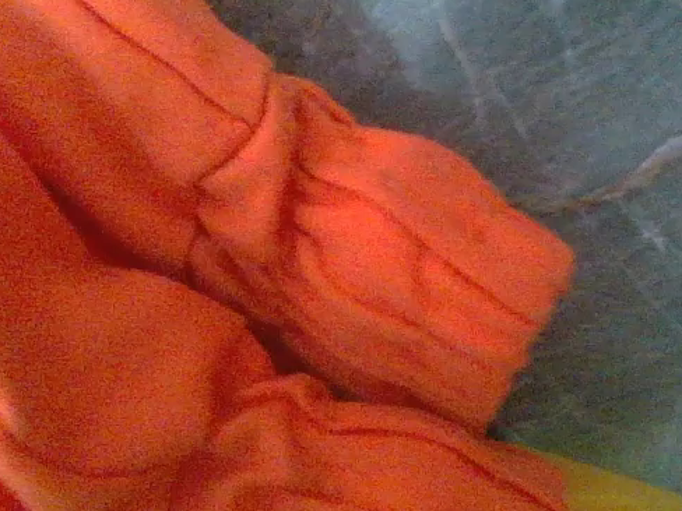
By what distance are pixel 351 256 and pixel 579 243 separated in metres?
0.03

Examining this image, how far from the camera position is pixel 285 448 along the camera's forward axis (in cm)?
6.0

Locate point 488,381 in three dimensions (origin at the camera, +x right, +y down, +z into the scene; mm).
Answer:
(17, 15, 63)

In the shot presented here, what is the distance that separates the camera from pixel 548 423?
0.08 m

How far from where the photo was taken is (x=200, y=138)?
63 mm

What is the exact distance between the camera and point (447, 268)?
0.200 feet

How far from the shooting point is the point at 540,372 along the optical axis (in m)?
0.08

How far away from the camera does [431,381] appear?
0.213 feet

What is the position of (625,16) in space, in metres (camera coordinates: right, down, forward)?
(0.030, -0.025, 0.056)

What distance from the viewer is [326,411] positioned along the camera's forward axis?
0.06 m

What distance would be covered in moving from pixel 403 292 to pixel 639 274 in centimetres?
3.1

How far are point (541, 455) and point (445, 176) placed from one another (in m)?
0.05

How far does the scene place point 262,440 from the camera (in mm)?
61

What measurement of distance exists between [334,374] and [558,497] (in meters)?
0.03

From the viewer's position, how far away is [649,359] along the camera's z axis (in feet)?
0.23

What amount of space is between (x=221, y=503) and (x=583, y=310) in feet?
0.17

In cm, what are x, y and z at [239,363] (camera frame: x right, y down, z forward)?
(-1.2, 1.3, 6.6)

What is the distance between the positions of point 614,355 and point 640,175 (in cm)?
2.6
